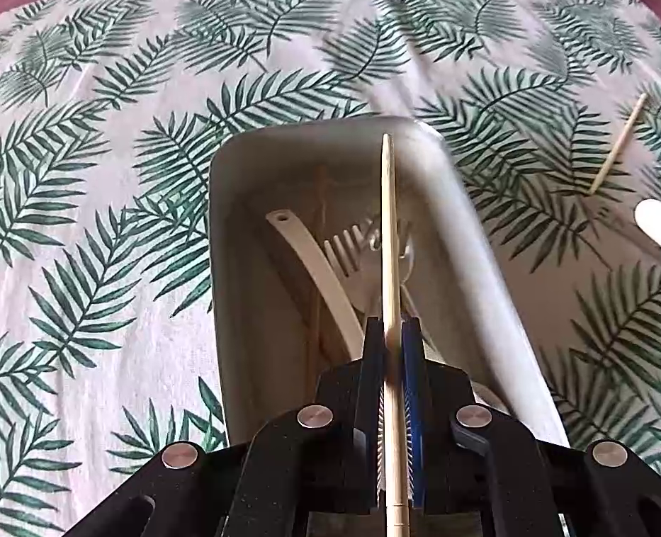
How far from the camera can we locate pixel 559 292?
9.21 inches

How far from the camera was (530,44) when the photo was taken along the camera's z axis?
0.368 meters

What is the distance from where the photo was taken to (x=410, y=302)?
0.227 meters

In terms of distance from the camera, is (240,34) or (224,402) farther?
(240,34)

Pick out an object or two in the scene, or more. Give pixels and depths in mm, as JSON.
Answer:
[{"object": "wooden chopstick", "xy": [392, 251], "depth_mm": 137}]

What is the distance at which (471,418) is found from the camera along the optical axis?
7.8cm

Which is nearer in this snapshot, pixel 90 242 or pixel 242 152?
pixel 242 152

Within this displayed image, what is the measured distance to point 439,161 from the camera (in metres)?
0.219

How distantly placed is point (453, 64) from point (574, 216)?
0.176 metres

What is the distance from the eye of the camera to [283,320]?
0.225 metres

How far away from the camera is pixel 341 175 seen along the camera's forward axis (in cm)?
25.2

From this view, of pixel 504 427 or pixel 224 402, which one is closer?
pixel 504 427

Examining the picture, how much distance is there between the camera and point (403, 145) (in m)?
0.233

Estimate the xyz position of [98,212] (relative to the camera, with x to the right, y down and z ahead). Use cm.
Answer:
(-15.4, -3.2, 25.6)

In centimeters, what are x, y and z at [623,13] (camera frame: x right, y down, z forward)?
(42.0, -36.9, 44.9)

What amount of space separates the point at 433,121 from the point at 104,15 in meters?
0.394

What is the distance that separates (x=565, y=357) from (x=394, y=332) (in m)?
0.150

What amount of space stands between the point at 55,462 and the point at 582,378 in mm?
289
